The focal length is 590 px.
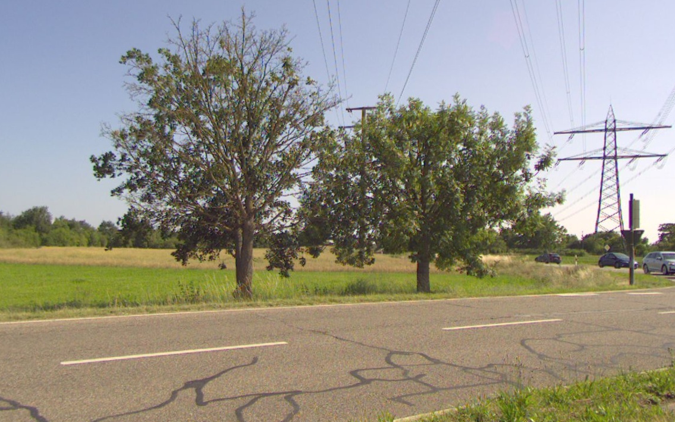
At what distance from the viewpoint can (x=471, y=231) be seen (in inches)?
866

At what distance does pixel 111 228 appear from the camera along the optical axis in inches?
542

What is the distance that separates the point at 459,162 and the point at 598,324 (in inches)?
304

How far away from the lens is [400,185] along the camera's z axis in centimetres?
1802

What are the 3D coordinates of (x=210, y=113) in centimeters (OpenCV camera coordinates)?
(-299, -220, 1354)

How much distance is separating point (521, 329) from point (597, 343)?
1.21m

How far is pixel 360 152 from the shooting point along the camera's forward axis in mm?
20226

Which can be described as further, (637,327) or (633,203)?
(633,203)

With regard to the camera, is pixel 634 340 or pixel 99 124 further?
pixel 99 124

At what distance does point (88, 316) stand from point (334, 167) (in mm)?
10413

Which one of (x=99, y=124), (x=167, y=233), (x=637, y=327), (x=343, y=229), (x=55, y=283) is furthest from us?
(x=55, y=283)

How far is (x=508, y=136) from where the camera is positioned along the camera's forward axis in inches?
754

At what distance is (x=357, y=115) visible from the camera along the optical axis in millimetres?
19070

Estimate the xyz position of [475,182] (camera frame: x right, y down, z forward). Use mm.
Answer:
(3849, -762, 17221)

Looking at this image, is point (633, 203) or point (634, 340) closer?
point (634, 340)

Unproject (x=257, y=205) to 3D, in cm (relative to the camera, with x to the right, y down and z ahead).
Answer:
(-207, -13, 1486)

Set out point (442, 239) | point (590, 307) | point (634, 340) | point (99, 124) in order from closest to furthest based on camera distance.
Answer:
1. point (634, 340)
2. point (590, 307)
3. point (99, 124)
4. point (442, 239)

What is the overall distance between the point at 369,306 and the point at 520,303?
347 cm

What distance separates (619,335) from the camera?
9241 millimetres

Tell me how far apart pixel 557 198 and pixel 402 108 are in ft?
18.4

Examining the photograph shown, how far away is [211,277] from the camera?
103 ft

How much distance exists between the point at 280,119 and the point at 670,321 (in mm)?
9293

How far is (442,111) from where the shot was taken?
17.0 m
